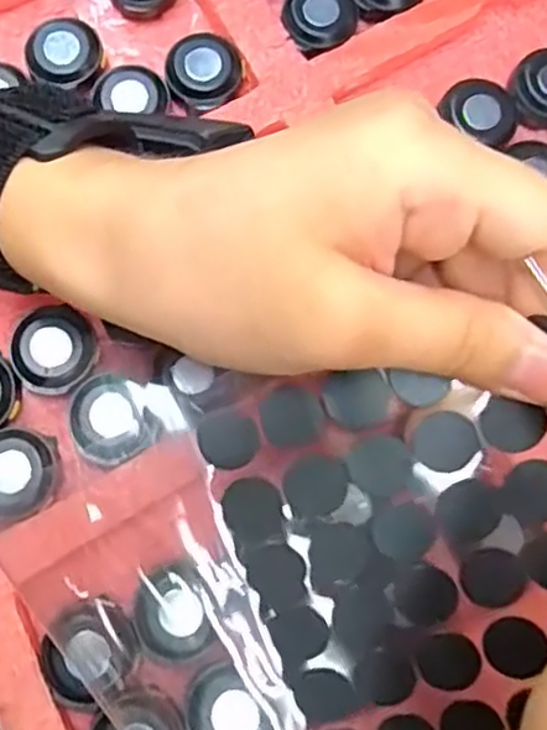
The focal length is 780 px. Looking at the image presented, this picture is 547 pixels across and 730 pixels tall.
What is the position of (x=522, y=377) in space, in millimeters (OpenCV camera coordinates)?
(49, 2, 159)

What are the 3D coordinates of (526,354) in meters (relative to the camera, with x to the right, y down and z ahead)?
(0.049, -0.003, 0.157)

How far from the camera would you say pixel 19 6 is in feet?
0.96

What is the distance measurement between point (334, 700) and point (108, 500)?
9.2cm

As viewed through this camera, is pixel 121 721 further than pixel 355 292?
Yes

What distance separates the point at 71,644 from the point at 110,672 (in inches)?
0.58

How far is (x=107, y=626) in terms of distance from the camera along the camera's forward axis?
9.77 inches

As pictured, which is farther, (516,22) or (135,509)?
(516,22)

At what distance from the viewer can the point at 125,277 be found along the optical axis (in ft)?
0.52

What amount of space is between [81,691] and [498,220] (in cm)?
18.8

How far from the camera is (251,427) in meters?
0.24

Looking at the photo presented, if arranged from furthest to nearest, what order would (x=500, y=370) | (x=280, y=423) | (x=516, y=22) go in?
1. (x=516, y=22)
2. (x=280, y=423)
3. (x=500, y=370)

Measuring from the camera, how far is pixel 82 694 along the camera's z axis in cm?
24.4

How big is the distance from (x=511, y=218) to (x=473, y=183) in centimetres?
1.0

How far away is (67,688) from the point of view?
0.802 feet

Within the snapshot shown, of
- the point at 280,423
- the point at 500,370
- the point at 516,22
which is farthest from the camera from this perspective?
the point at 516,22

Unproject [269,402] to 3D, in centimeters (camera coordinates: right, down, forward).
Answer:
(-0.2, 1.1, 23.8)

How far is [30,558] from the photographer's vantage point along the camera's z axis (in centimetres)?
25.1

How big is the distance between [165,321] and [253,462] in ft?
0.30

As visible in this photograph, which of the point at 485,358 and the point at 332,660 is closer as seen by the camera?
the point at 485,358

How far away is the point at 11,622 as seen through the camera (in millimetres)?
247

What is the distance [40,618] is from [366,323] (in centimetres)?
16.2

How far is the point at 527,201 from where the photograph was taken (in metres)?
0.14
